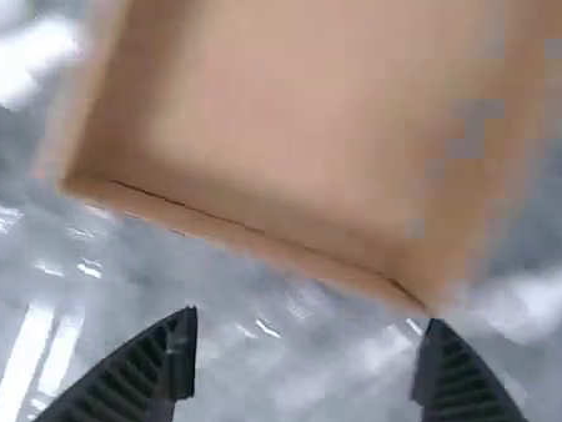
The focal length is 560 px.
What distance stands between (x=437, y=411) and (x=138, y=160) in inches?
7.41

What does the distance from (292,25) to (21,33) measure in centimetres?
11.5

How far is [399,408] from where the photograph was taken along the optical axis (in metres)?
0.265

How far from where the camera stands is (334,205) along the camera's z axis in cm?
26.9

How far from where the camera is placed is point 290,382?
26.0 cm

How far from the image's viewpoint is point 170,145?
254 millimetres

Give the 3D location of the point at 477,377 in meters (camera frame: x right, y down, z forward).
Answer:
(0.037, 0.032, 0.108)

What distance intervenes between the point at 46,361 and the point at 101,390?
0.174 m

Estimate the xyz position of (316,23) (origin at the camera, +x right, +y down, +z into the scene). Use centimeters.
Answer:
(1.6, -8.3, 25.5)

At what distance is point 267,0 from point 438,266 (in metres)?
0.138

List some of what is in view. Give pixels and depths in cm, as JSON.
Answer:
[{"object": "box", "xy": [345, 103], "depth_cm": 26.2}]

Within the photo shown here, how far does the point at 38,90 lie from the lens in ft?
0.776

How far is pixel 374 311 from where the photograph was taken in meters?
0.258

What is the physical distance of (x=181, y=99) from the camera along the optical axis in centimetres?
25.3

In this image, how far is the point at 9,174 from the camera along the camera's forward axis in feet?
0.791
